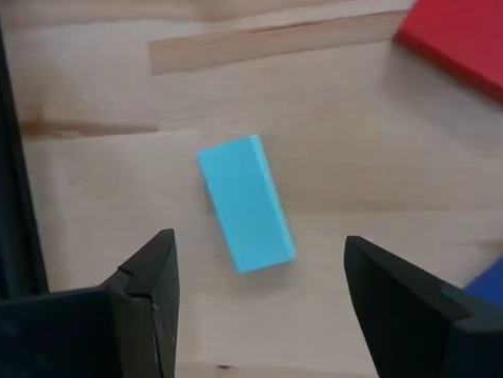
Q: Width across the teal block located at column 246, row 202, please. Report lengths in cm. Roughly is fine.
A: Roughly 3 cm
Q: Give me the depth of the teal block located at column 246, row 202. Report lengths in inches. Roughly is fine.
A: Roughly 6 in
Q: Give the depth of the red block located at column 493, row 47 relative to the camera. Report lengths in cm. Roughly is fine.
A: Roughly 13 cm
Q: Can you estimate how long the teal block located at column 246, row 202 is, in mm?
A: Roughly 62 mm
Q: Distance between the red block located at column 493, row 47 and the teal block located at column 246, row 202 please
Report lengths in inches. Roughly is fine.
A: Roughly 5 in
